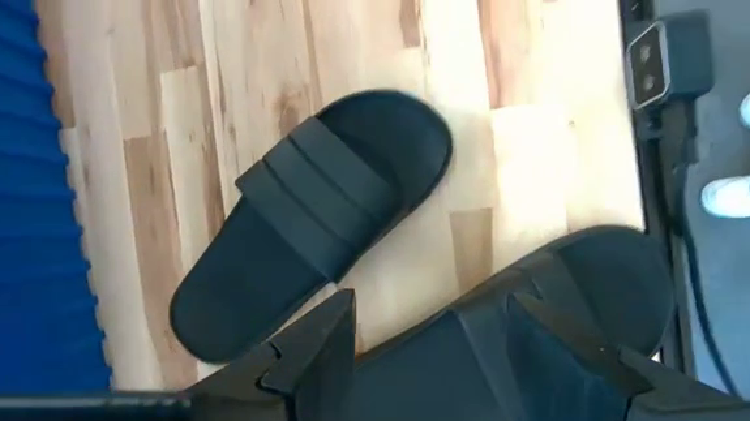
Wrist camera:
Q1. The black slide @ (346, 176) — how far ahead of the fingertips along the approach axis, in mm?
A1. About 174 millimetres along the axis.

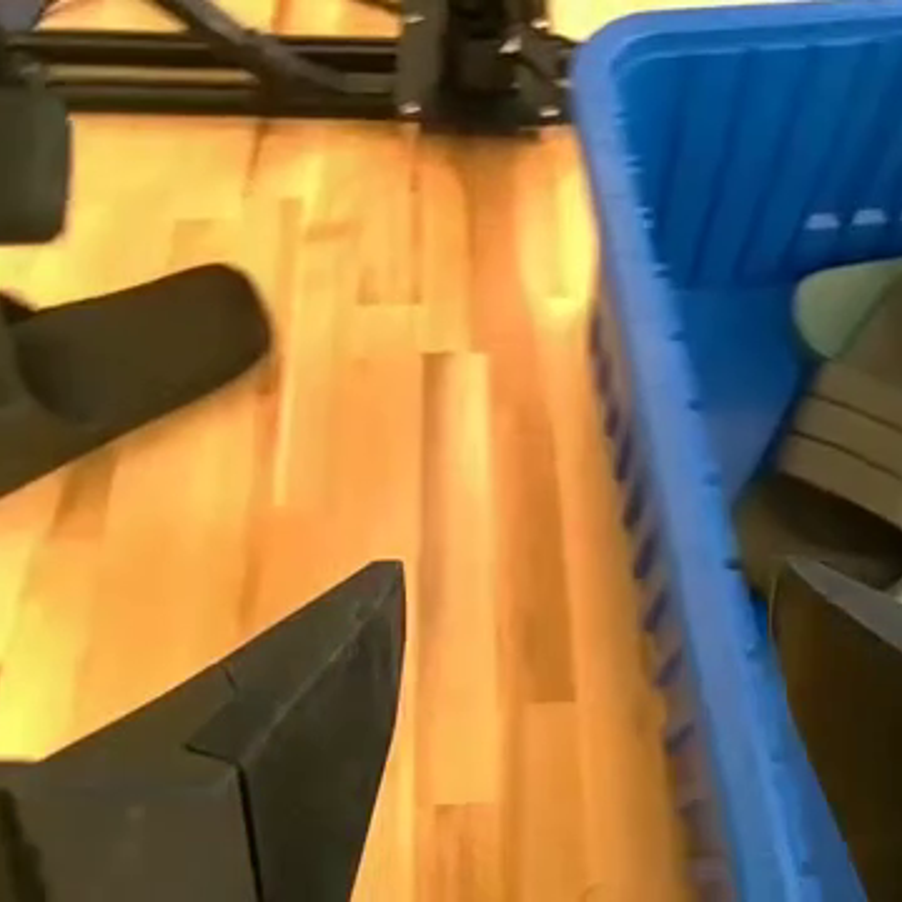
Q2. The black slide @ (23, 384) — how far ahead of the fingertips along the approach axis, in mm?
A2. About 338 millimetres along the axis.

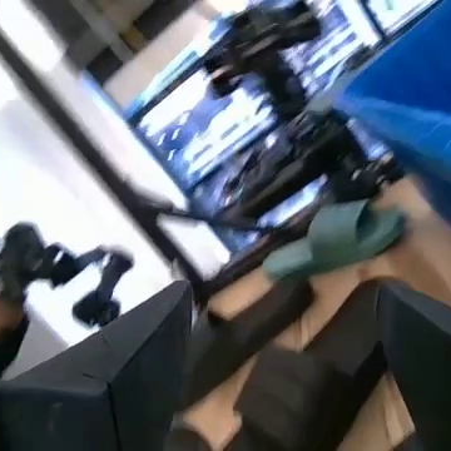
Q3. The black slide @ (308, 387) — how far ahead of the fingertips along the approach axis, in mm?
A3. About 185 millimetres along the axis.

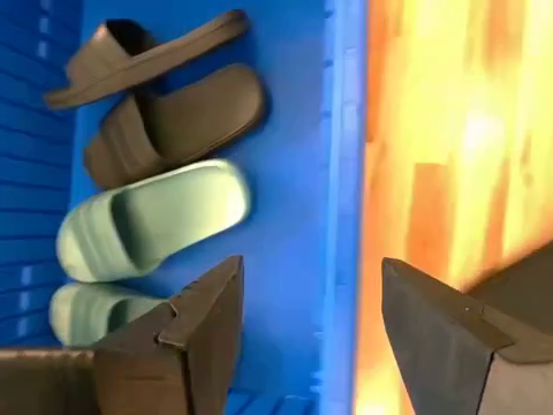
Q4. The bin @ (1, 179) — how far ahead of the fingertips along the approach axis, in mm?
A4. About 294 millimetres along the axis.

